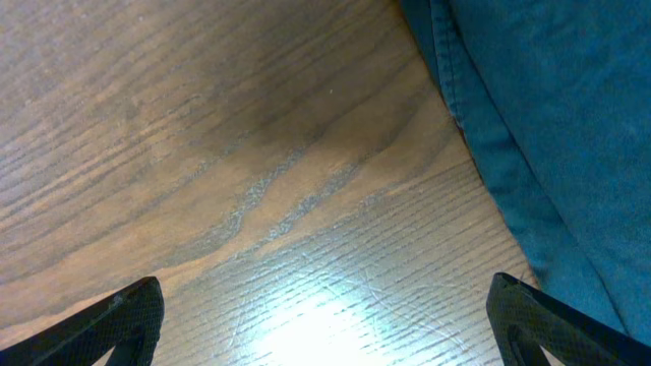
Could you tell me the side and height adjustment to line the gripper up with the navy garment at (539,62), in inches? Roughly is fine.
right by 4 in and up by 2 in
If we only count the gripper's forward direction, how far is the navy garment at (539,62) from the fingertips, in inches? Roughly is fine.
4 in
